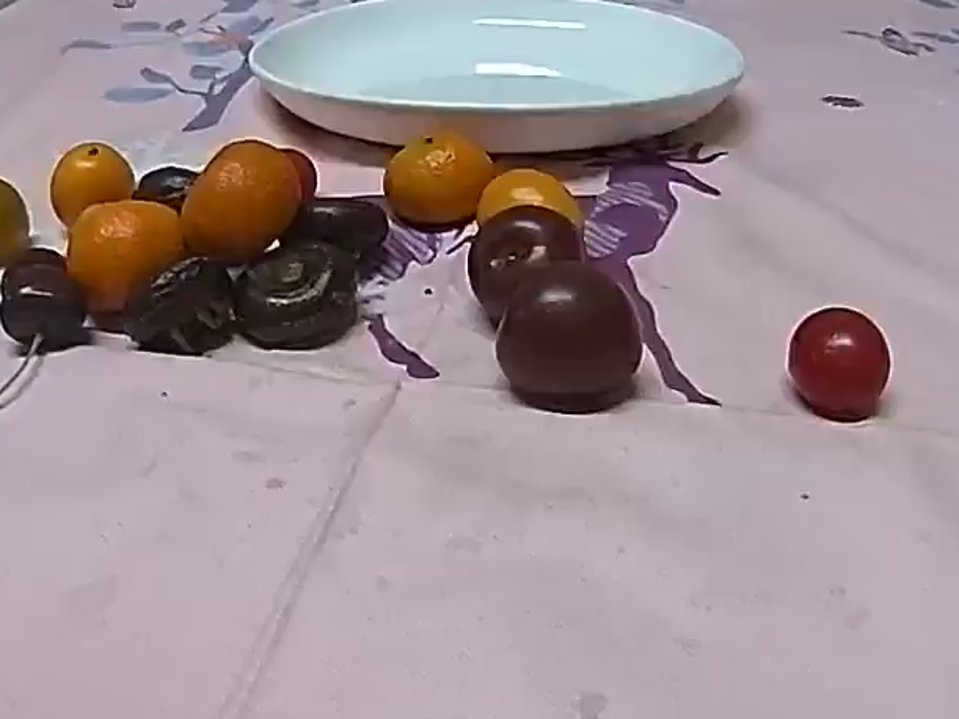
Measured from the camera, the round white ceramic plate is 51.1 centimeters away.
For the red tomato @ (834, 354), the width is 3.0 centimeters.
The red tomato @ (834, 354) appears at a camera distance of 26.7 centimeters.
